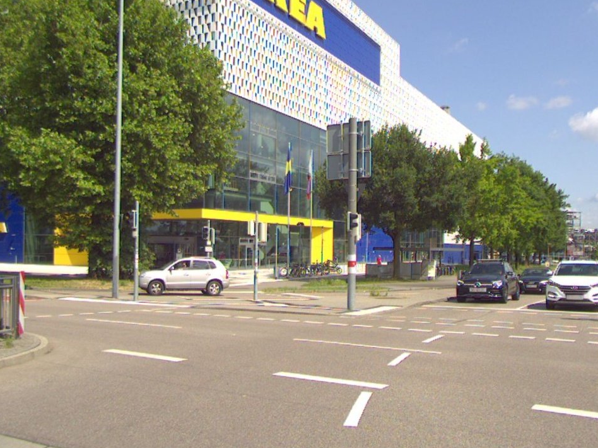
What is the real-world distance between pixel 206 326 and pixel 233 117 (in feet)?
83.8

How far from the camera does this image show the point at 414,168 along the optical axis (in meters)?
42.3

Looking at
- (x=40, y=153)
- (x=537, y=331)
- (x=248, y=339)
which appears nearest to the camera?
(x=248, y=339)

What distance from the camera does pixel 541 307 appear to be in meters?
19.8

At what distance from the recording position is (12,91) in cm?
3836

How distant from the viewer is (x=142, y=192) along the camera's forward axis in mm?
31653

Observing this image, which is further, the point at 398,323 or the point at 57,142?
the point at 57,142

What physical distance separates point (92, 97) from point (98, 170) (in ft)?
13.1

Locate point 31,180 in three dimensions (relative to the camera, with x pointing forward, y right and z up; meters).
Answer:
(30.55, -13.52, 2.11)

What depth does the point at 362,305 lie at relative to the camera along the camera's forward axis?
2015 cm

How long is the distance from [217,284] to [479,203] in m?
46.7

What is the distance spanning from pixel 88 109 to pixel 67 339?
23.0 m

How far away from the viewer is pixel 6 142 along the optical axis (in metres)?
30.8

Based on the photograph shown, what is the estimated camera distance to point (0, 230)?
64.4 metres

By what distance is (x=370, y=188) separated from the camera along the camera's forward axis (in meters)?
42.3

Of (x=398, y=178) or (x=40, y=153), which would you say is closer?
(x=40, y=153)

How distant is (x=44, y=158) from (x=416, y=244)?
32.6 m

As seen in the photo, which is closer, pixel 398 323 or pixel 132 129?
pixel 398 323

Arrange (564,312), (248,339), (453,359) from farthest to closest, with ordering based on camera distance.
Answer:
1. (564,312)
2. (248,339)
3. (453,359)

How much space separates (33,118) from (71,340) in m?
29.9

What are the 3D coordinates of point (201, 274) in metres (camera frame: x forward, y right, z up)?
(27.88, -4.44, -2.19)

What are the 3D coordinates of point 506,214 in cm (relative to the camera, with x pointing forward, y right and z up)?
(6715, 2165, 92)

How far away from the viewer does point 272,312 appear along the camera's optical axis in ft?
54.1
